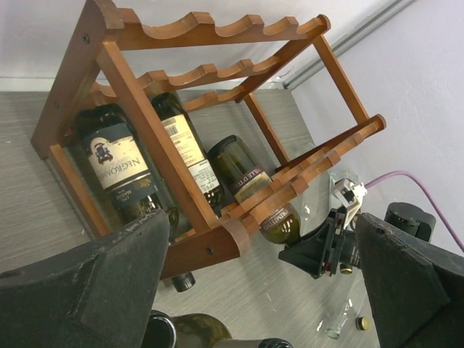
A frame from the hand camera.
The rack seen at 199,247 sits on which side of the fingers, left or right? Left
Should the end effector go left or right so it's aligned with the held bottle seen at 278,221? Right
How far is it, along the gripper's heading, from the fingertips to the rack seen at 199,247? 0.047 meters
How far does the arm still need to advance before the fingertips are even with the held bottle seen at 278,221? 0.198 meters
